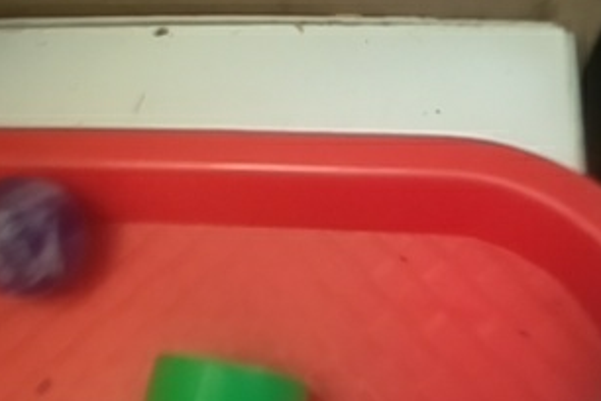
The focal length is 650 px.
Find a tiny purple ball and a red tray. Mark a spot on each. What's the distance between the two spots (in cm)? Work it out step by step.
Tiny purple ball: pixel (26, 242), depth ≈ 12.9 cm
Red tray: pixel (458, 293), depth ≈ 14.5 cm
Difference across the image ≈ 9.0 cm
Depth difference = 14.5 − 12.9 = 1.6 cm
Total distance = √(difference across the image² + depth difference²) = √(9.0² + 1.6²) = 9.1 cm
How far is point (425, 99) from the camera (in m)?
0.169
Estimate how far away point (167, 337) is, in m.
0.143
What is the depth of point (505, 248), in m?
0.147
